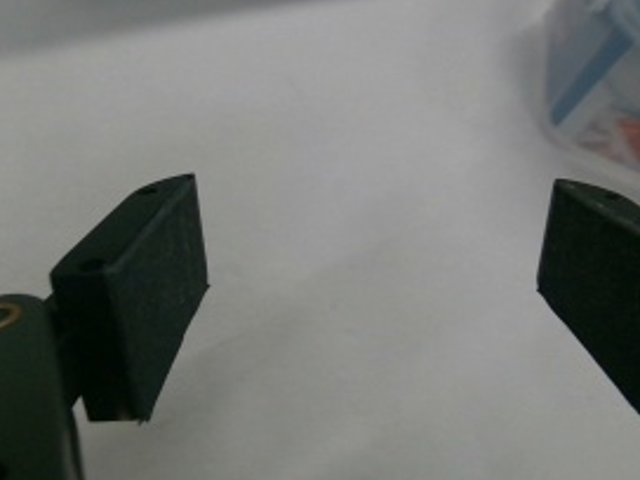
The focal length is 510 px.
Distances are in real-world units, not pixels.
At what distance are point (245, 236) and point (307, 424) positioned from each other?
5.9 centimetres

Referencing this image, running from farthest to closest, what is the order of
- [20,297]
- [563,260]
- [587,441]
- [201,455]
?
[587,441]
[201,455]
[563,260]
[20,297]

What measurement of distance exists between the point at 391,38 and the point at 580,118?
0.088 m

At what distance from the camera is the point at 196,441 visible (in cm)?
12.9

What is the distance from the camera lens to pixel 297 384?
14.1 centimetres

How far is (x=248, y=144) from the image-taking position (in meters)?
0.179

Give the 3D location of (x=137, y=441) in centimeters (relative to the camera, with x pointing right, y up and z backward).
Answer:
(-4.4, -4.8, -12.6)

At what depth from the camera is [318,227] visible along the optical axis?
0.168m

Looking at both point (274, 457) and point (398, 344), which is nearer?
point (274, 457)

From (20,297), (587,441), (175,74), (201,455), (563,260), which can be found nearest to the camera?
(20,297)

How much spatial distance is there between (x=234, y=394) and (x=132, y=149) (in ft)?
0.280

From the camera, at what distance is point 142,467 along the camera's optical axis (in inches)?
4.86

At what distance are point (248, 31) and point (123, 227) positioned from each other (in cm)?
14.9

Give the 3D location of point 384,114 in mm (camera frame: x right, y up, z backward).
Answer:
(26, 50, -201)

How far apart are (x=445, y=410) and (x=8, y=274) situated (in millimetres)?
126

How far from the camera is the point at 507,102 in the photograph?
22.2 cm

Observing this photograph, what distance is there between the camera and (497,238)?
0.182 m

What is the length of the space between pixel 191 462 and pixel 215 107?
11.7 cm

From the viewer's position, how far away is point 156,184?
0.098m

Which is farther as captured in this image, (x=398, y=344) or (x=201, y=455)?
(x=398, y=344)

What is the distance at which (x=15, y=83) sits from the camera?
6.69 inches

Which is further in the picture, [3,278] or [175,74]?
[175,74]

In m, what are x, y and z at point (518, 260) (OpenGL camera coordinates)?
(0.071, -0.007, -0.180)
